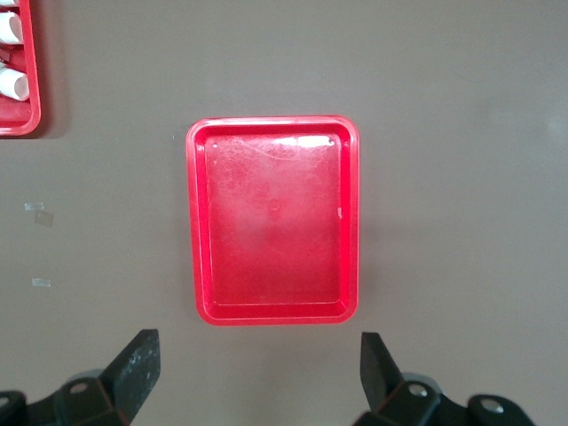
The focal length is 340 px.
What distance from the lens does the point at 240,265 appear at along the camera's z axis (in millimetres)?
579

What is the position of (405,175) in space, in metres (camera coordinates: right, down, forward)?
(0.194, -0.064, 0.561)

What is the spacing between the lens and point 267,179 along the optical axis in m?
0.56

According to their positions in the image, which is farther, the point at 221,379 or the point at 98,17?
the point at 221,379

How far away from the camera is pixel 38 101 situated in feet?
1.72

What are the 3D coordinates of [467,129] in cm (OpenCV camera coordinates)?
(29.2, -13.8, 55.0)

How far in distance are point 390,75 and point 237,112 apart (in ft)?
0.82

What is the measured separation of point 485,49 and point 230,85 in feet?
1.33

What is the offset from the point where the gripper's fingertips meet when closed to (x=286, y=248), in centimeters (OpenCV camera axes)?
(1.1, -0.2, 41.1)

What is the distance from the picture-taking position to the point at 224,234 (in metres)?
0.57

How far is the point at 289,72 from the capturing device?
540 mm

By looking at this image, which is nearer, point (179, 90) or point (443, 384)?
point (179, 90)

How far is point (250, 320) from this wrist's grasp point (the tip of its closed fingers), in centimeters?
41.7

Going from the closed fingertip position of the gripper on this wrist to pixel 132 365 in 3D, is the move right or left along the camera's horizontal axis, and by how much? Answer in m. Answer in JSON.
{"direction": "left", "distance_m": 0.045}

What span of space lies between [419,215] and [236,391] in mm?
446

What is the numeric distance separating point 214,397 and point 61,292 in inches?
12.80

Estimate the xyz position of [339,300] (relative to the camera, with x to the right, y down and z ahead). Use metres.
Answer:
(0.090, 0.146, 0.582)

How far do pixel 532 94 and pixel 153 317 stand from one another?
0.73m

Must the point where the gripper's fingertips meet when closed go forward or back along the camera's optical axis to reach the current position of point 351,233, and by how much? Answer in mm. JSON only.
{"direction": "forward", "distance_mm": 388}

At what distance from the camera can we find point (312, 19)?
0.53m

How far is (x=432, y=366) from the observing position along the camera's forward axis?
0.60m

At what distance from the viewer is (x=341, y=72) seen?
540 mm

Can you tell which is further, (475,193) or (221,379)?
(221,379)

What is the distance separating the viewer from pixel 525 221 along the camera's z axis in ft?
1.87

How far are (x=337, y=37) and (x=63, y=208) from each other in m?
0.53
